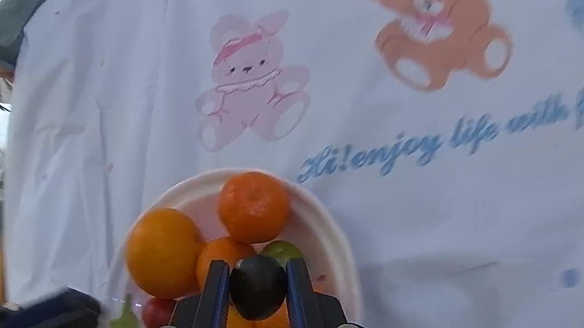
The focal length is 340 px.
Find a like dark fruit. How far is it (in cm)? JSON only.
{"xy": [258, 287], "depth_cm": 11.3}
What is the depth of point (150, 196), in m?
0.288
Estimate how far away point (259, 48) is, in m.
0.293
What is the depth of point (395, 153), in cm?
19.7
